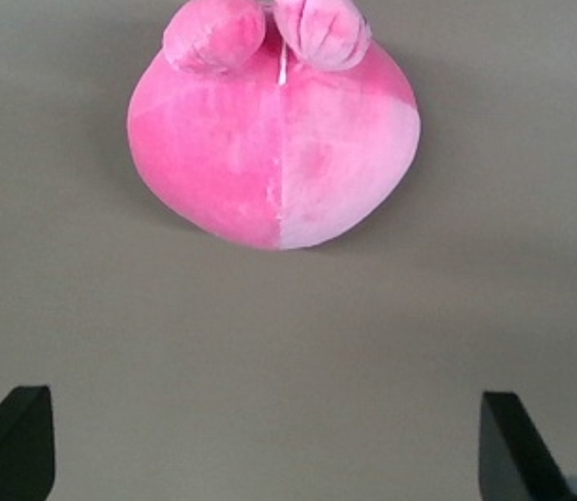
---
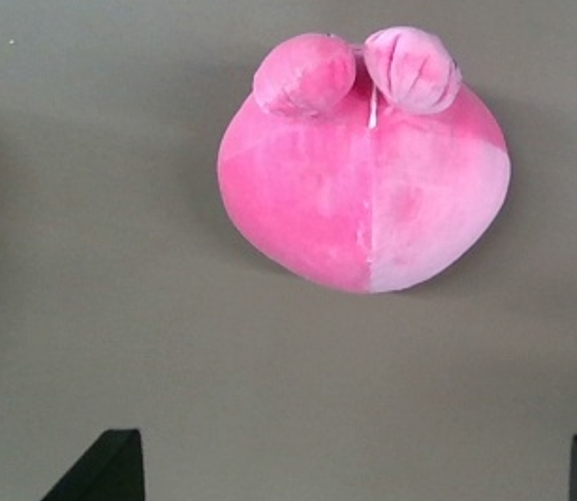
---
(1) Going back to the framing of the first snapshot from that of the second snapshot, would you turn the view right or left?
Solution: right
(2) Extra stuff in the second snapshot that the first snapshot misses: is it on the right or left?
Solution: left
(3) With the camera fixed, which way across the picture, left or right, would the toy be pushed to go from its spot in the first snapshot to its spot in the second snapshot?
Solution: right
